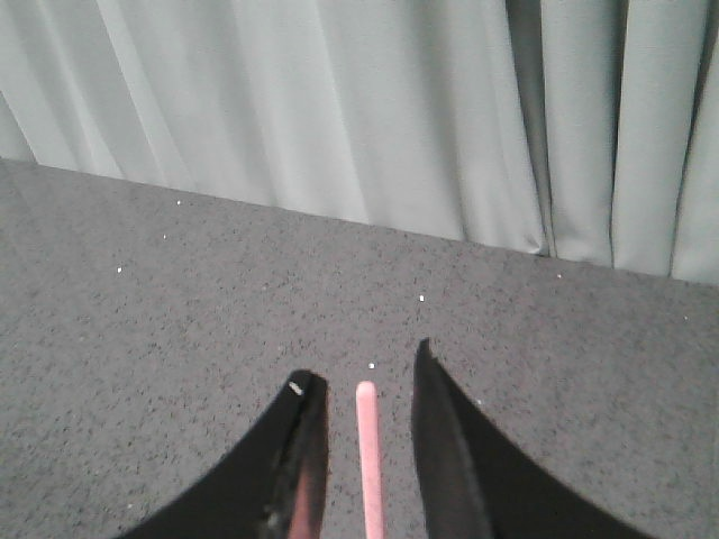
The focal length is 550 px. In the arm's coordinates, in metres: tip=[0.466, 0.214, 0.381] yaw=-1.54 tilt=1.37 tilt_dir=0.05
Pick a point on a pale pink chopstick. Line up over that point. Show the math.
Pale pink chopstick: at (367, 412)
Going straight down, the gripper lands: below the picture
Gap right in the picture: about -0.007 m
Gap up in the picture: about 0.058 m
Picture right, in the arm's axes = (cos(yaw), sin(yaw)) = (cos(-1.54), sin(-1.54)) = (0.031, -1.000)
Picture up, in the arm's axes = (-sin(yaw), cos(yaw)) = (1.000, 0.031)
Move = gap right * picture right + gap up * picture up = -0.007 * (0.031, -1.000) + 0.058 * (1.000, 0.031) = (0.058, 0.009) m
Goal = tip + move = (0.466, 0.214) + (0.058, 0.009) = (0.524, 0.223) m
Distance to move = sqrt(0.058^2 + 0.009^2) = 0.059 m
Lined up to begin with (within 0.02 m)? 0.059 >= 0.02, so no
